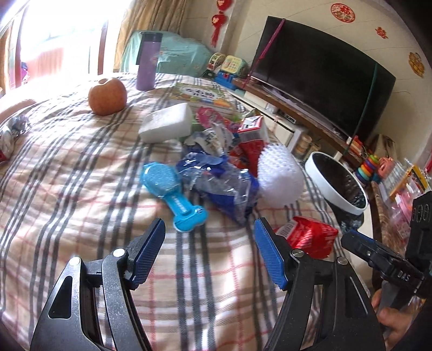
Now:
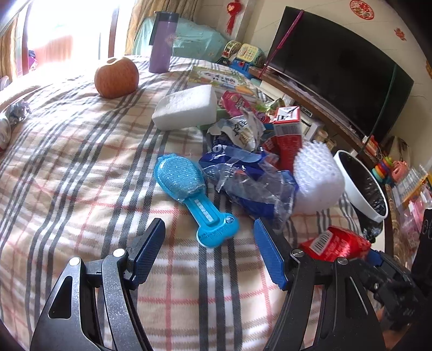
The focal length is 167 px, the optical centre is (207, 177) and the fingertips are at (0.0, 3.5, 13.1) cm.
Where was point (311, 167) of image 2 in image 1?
[268, 165]
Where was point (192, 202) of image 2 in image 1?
[170, 198]
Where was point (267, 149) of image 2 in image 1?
[236, 154]
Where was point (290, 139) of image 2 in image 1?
[254, 144]
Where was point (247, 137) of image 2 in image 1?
[216, 145]
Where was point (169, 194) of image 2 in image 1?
[152, 193]
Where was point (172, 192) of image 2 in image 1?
[154, 191]
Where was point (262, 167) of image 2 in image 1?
[224, 167]
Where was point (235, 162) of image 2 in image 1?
[202, 165]
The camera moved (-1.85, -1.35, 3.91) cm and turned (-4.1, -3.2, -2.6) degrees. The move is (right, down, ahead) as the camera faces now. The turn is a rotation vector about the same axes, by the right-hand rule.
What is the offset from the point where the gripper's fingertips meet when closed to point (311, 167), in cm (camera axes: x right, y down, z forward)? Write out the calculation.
Same point in image 1: (268, 165)
Lens distortion: too large to triangulate
Estimated depth ~ 13.8 cm
Right of the camera ~ 9.9 cm
Down from the camera ~ -1.0 cm
Offset = (right, down, depth) - fingertips = (9.9, -1.0, 13.8) - (0.0, 3.5, 13.1) = (9.9, -4.5, 0.7) cm
Between the fingers? no
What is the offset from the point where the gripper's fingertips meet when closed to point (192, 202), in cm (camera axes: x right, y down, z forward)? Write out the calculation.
Same point in image 1: (170, 198)
Lens distortion: small
With the camera's turn undone = (170, 198) rotated by (4.1, 3.2, 2.6) degrees = (179, 184)
Shift in y = 184 - 202 = -18 px
Pixels from centre = 184 - 177 = 7 px
Depth = (focal length * move down - pixels from centre * move ahead) / shift = (167 * (-1.35) - 7 * 3.91) / (-18) = (-225.45 - 27.37) / (-18) = -252.82 / (-18) = 14.0 cm
Right of the camera = (x - centre x) * depth / focal length = (192 - 207) * 14.0 / 167 = -1.3 cm
Down from the camera = (y - centre y) * depth / focal length = (202 - 177) * 14.0 / 167 = 2.1 cm
Offset = (right, down, depth) - fingertips = (-1.3, 2.1, 14.0) - (0.0, 3.5, 13.1) = (-1.3, -1.4, 0.9) cm
Between the fingers? maybe
